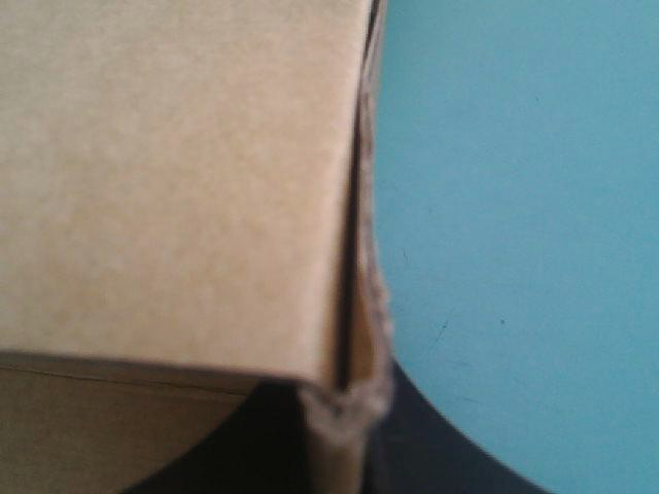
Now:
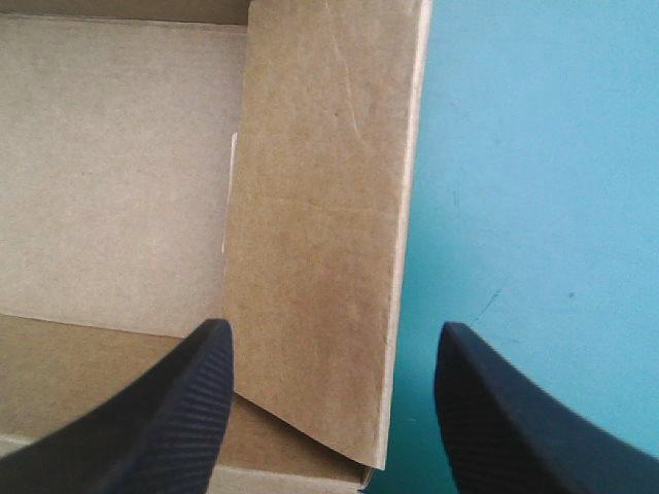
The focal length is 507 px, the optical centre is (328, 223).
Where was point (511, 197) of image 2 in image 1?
[449, 250]
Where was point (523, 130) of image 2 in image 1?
[451, 202]
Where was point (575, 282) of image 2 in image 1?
[506, 312]
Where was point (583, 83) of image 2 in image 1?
[488, 169]
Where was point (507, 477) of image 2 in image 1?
on the gripper
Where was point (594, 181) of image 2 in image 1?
[508, 236]
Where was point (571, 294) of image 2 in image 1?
[506, 323]
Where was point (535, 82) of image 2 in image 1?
[455, 170]
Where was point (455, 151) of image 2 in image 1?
[403, 219]
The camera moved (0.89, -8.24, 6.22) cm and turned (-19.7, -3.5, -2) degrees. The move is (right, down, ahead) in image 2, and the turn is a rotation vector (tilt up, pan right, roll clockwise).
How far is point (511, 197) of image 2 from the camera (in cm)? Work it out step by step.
In image 1: (449, 250)
Lens distortion: small
Without the rotation = (449, 250) rotated by (19.7, 3.5, 2) degrees = (490, 75)
Parallax in y = 75 - 197 = -122 px
Pixels from centre = 75 - 223 = -148 px
Depth = (focal length · move down - pixels from centre · move ahead) / parallax = (507 · (-8.24) - (-148) · 6.22) / (-122) = (-4177.68 - (-920.56)) / (-122) = -3257.12 / (-122) = 26.7 cm
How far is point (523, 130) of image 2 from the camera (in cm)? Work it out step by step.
In image 1: (451, 202)
Lens distortion: small
Without the rotation = (451, 202) rotated by (19.7, 3.5, 2) degrees = (500, 21)
Parallax in y = 21 - 130 = -109 px
Pixels from centre = 21 - 223 = -202 px
Depth = (focal length · move down - pixels from centre · move ahead) / parallax = (507 · (-8.24) - (-202) · 6.22) / (-109) = (-4177.68 - (-1256.44)) / (-109) = -2921.24 / (-109) = 26.8 cm
